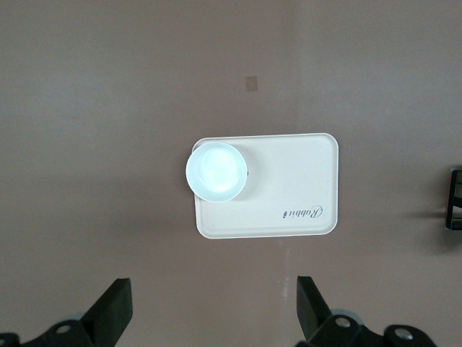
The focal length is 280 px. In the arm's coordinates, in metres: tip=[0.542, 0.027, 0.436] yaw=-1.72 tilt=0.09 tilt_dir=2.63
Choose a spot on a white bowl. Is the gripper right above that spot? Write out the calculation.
White bowl: at (215, 166)
Going straight down, the gripper lands at: (234, 172)
Gap right in the image ≈ -0.039 m
Gap up in the image ≈ 0.012 m
Image right, in the arm's axes = (cos(yaw), sin(yaw)) = (cos(-1.72), sin(-1.72)) = (-0.149, -0.989)
Image up, in the arm's axes = (-sin(yaw), cos(yaw)) = (0.989, -0.149)
Move = gap right · image right + gap up · image up = -0.039 · (-0.149, -0.989) + 0.012 · (0.989, -0.149) = (0.018, 0.037) m
New position = tip + move = (0.542, 0.027) + (0.018, 0.037) = (0.560, 0.064) m
Length of the move = √(0.018² + 0.037²) = 0.041 m
Lined up (within 0.02 m)? 0.041 ≥ 0.02, so no
